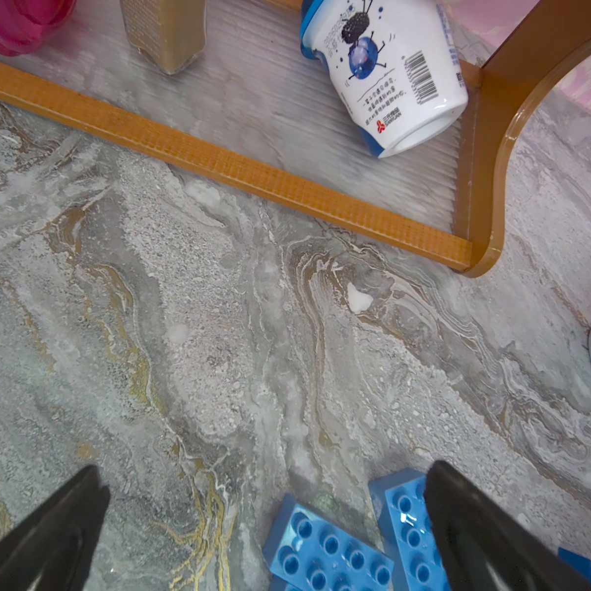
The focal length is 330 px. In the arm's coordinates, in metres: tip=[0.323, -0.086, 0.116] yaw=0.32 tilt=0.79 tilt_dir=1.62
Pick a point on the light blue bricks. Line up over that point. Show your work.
Light blue bricks: at (331, 551)
Going straight down, the gripper lands at: (220, 435)
Gap right in the picture ≈ 0.055 m
Gap up in the picture ≈ -0.052 m
Picture right, in the arm's axes = (cos(yaw), sin(yaw)) = (cos(0.32), sin(0.32)) = (0.949, 0.315)
Picture up, in the arm's axes = (-sin(yaw), cos(yaw)) = (-0.315, 0.949)
Move = gap right × picture right + gap up × picture up = 0.055 × (0.949, 0.315) + (-0.052) × (-0.315, 0.949) = (0.069, -0.032) m
Goal = tip + move = (0.323, -0.086) + (0.069, -0.032) = (0.392, -0.118) m
Length of the move = √(0.069² + (-0.032)²) = 0.076 m
Lined up before moving (within 0.02 m)? 0.076 ≥ 0.02, so no
